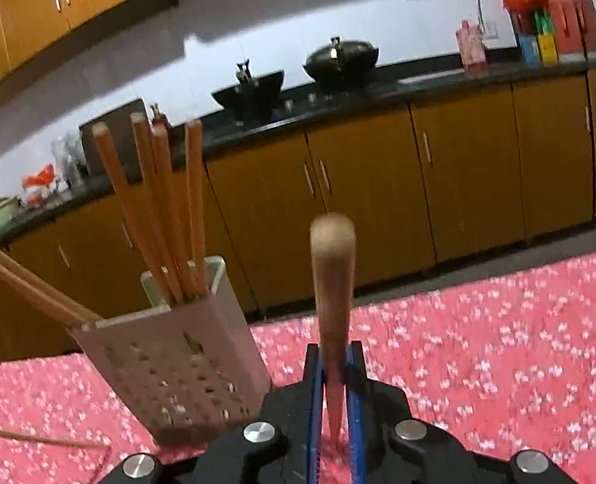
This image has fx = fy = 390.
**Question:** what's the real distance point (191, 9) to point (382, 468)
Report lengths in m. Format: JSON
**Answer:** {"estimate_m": 2.07}

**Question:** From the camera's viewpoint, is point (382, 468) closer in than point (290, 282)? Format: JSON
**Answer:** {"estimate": true}

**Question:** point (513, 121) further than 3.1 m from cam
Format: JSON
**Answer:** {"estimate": false}

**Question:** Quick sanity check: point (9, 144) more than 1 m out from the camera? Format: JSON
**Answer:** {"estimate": true}

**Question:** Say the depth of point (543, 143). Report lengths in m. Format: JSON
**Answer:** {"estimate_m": 1.29}

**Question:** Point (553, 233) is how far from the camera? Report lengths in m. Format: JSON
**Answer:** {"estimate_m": 1.48}

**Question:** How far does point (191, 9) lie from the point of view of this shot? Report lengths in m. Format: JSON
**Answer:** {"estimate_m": 1.66}

